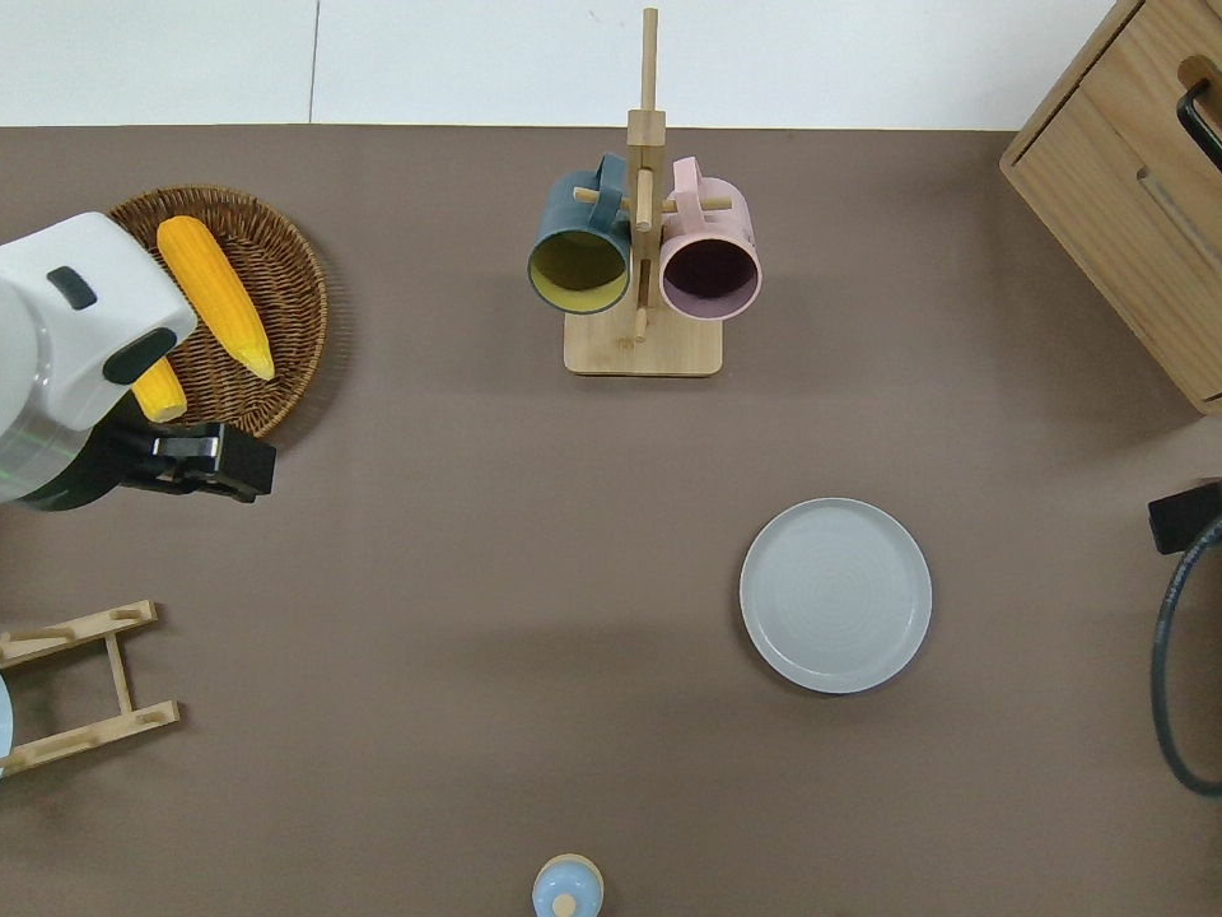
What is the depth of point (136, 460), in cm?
42.2
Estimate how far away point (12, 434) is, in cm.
32.8
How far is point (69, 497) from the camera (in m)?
0.40
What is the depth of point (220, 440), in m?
0.45
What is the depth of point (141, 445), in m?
0.42
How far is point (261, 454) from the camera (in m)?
0.49
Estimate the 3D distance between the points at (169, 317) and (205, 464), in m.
0.10
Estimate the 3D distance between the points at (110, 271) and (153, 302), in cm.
2.1
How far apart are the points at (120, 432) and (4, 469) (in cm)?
6.6
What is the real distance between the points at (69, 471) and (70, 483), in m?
0.01
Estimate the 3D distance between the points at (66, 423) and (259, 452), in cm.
14.2
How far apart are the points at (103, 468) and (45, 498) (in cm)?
2.7
